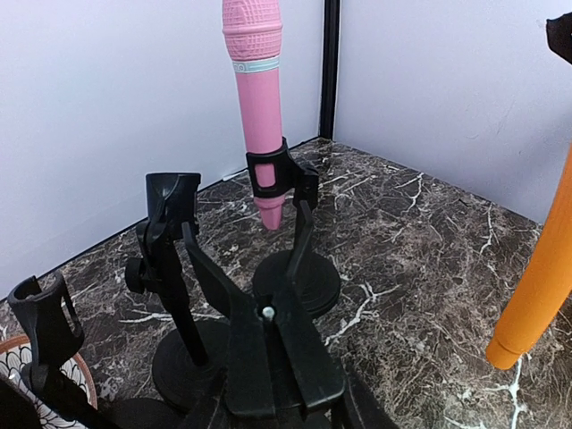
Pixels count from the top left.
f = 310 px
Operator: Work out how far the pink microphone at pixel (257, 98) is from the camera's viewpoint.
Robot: 22.3 centimeters.
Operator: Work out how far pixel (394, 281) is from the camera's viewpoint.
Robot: 38.7 centimeters.
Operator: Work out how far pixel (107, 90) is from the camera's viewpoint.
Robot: 39.0 centimeters.
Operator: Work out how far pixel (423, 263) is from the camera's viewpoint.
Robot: 41.3 centimeters.
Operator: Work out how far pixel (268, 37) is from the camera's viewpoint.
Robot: 19.2 centimeters.
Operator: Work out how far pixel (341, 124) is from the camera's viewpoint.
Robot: 83.7 centimeters.
